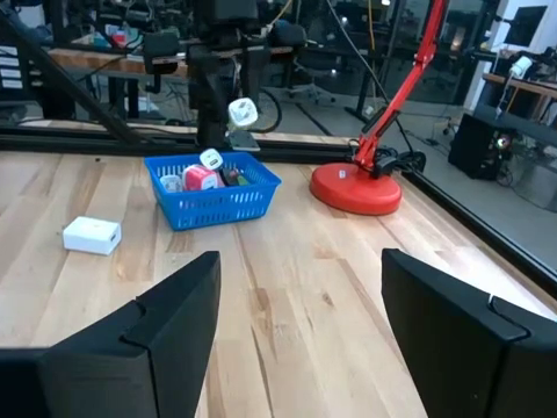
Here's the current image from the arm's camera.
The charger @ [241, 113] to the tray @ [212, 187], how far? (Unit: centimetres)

About 10 centimeters

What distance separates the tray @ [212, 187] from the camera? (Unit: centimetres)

About 47 centimeters

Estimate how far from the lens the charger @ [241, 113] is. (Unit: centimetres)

About 42 centimeters

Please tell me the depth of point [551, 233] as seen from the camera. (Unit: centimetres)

About 251 centimeters

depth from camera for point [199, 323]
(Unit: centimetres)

About 8 centimeters

